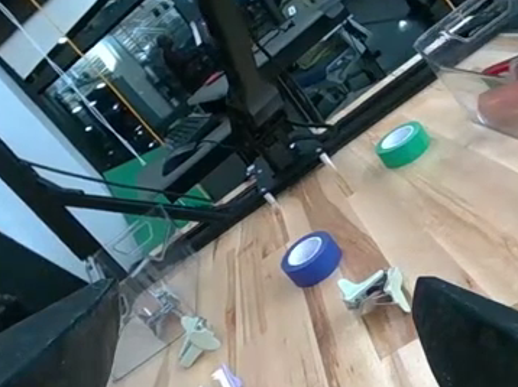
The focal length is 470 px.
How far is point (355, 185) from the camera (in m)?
0.60
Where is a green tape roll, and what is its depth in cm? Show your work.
Pixel: (402, 145)
Edges: (381, 160), (424, 131)
Apparent size = sqrt((424 - 381)^2 + (160 - 131)^2) = 52 px
Physical size: about 5.9 cm
Depth = focal length * physical size / apparent size = 470 * 5.9 / 52 = 53.3 cm
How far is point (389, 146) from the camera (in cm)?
56.2
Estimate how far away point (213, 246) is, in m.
0.78
